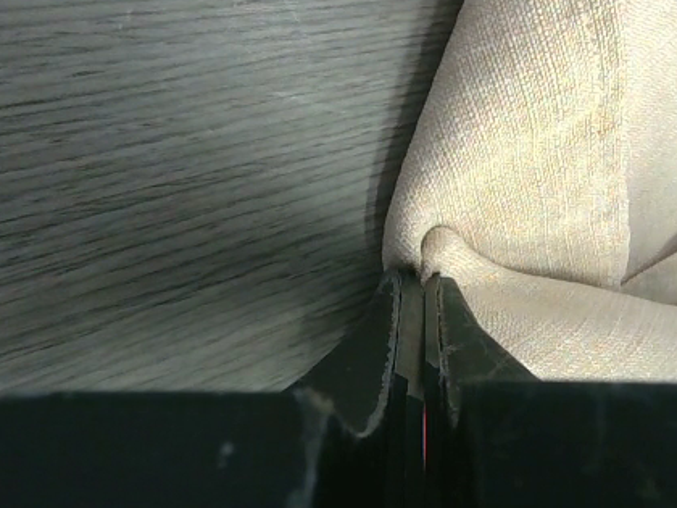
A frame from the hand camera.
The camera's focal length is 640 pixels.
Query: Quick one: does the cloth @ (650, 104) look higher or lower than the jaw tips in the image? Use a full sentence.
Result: The cloth @ (650, 104) is higher in the image.
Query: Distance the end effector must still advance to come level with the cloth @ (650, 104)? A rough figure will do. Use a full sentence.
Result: The gripper's remaining advance to be level with the cloth @ (650, 104) is 6 centimeters.
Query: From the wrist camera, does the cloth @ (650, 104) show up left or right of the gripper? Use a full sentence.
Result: To bring the tool in line with the cloth @ (650, 104), nudge it right.
